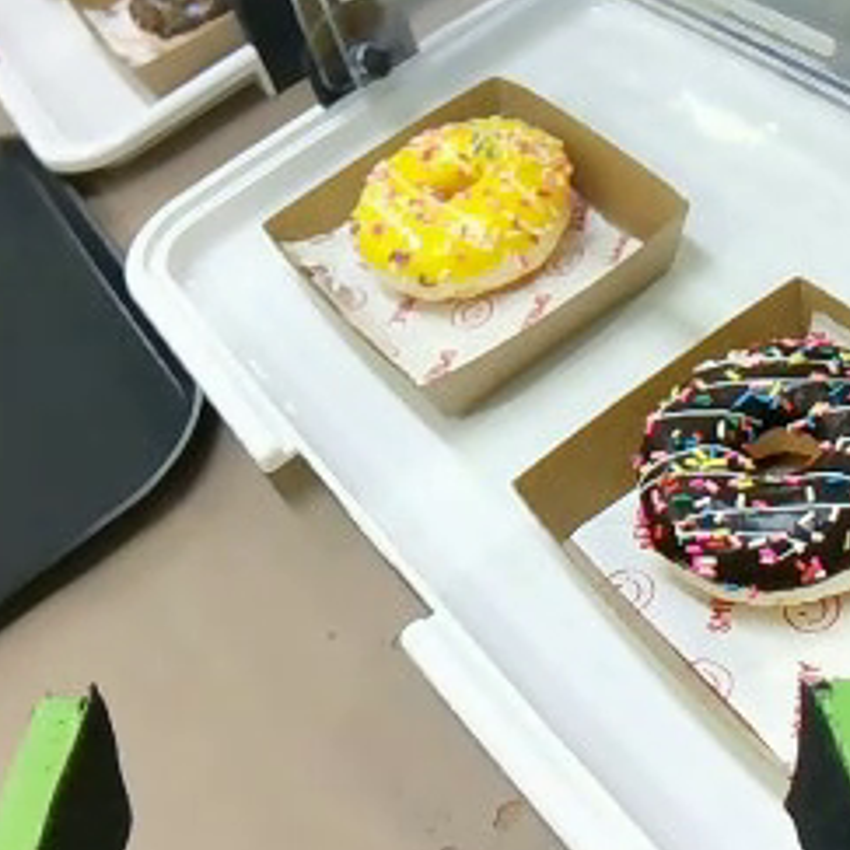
Question: Which way, rightward or leftward in the camera's view, must the yellow donut @ (x=470, y=204) be slid to knock into the sprinkled donut @ (x=750, y=526)?
Answer: rightward

Question: Turning the photo upside down by spinning it 180 degrees, on which side would the white tray @ (x=631, y=771) appear, right or left?
Answer: left

Question: After rotating the image a quarter turn to the right, would the yellow donut @ (x=470, y=204) sit below or above the sprinkled donut @ (x=750, y=526)?
Answer: above

